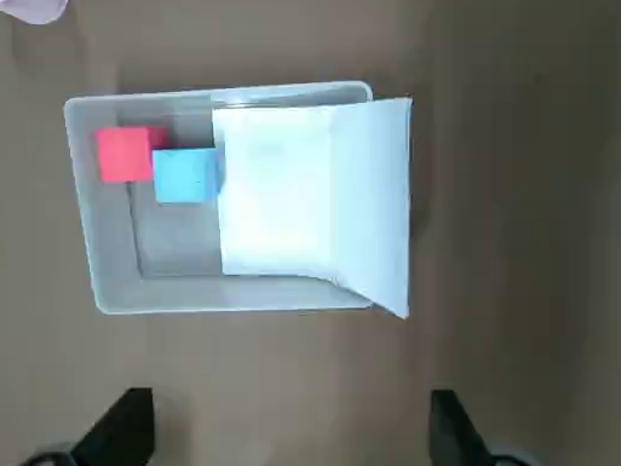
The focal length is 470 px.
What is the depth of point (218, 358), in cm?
65.6
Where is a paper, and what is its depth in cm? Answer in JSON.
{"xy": [312, 201], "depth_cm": 59.9}
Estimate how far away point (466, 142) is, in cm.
57.7
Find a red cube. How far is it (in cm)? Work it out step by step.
Location: (125, 148)
Opposite edges: (131, 128), (133, 181)
Size in pixels = sqrt((133 - 131)**2 + (181 - 128)**2) = 53 px
Real size ~ 6.0 cm
Depth = focal length * real size / size in pixels = 470 * 6.0 / 53 = 53.2 cm
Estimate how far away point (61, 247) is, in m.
0.626
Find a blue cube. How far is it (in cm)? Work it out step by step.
Location: (187, 177)
Opposite edges: (154, 177), (218, 174)
Size in pixels = sqrt((218 - 154)**2 + (177 - 174)**2) = 64 px
Real size ~ 7.4 cm
Depth = focal length * real size / size in pixels = 470 * 7.4 / 64 = 54.3 cm
